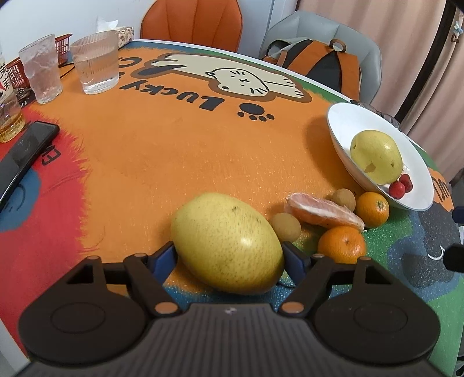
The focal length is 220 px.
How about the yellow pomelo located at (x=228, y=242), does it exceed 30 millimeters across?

yes

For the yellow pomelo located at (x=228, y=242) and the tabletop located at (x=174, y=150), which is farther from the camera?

tabletop

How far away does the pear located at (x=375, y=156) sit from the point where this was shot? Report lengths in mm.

200

